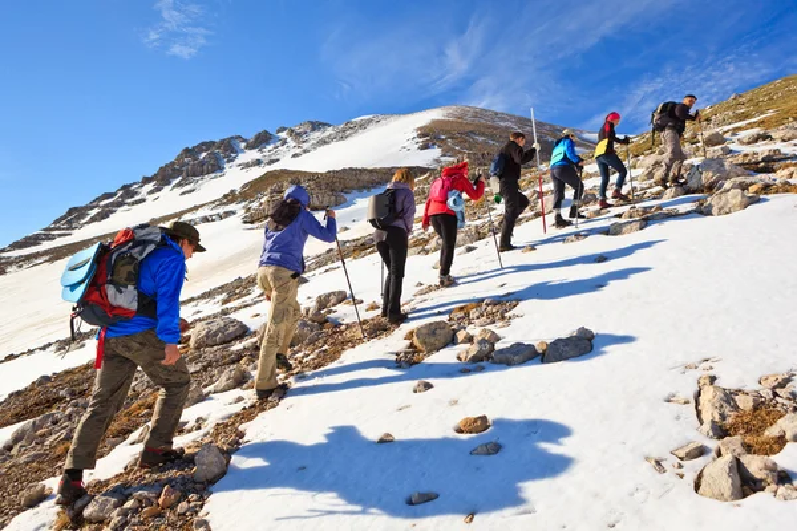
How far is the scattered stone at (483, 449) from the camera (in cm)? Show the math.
Opposite edges: (470, 452), (502, 446)
Real span ≈ 29.4 cm
Apparent span = √((502 - 470)² + (452 - 446)²) = 33 px
Focal length ≈ 420 px
Depth = focal length × real span / apparent span = 420 × 29.4 / 33 = 374.2 cm
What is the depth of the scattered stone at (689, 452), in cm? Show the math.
Opposite edges: (675, 456), (705, 445)
Real span ≈ 23.5 cm
Apparent span = √((705 - 675)² + (456 - 445)²) = 32 px
Depth = focal length × real span / apparent span = 420 × 23.5 / 32 = 308.4 cm
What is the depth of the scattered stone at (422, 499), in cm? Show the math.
Opposite edges: (405, 500), (439, 494)
Real span ≈ 27.6 cm
Apparent span = √((439 - 405)² + (500 - 494)²) = 35 px
Depth = focal length × real span / apparent span = 420 × 27.6 / 35 = 331.2 cm
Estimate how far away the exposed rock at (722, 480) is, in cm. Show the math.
Opposite edges: (695, 486), (741, 486)
Real span ≈ 30.6 cm
Apparent span = 741 - 695 = 46 px
Depth = focal length × real span / apparent span = 420 × 30.6 / 46 = 279.4 cm
